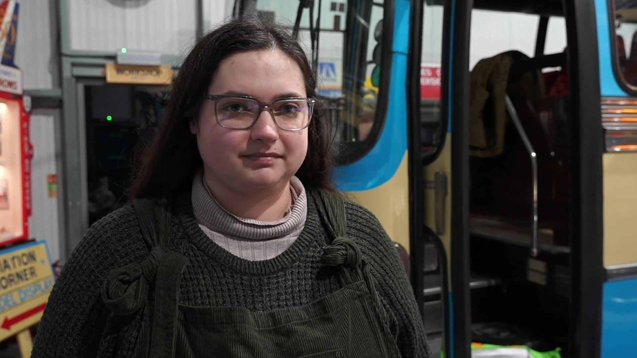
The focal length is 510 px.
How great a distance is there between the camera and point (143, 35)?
19.9 feet

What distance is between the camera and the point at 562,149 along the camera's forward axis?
3051mm

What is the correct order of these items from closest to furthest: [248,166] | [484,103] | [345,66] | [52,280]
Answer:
1. [248,166]
2. [345,66]
3. [484,103]
4. [52,280]

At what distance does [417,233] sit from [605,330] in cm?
90

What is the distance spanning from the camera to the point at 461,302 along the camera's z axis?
2.18 meters

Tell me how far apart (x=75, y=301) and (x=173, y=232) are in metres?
0.25

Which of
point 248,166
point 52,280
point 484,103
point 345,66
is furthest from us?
point 52,280

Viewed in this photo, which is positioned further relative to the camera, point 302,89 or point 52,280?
point 52,280

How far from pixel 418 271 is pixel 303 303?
4.26 ft

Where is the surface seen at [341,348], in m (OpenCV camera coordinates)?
(0.05, 0.37, 1.10)

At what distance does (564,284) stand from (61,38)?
18.2ft

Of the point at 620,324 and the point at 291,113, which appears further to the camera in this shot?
the point at 620,324

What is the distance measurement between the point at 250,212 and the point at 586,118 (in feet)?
5.29

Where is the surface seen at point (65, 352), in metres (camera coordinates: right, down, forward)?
(-0.54, 0.37, 1.08)

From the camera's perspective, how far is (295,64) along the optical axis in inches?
45.8

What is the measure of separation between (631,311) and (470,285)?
922 mm

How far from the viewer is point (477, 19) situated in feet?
12.8

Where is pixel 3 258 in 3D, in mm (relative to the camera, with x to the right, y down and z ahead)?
(-2104, 533, 3379)

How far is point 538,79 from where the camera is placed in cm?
325

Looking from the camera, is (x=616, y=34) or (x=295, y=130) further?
(x=616, y=34)

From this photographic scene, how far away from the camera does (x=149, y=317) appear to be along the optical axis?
1041 mm

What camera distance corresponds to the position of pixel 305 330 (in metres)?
1.08

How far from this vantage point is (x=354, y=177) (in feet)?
7.71
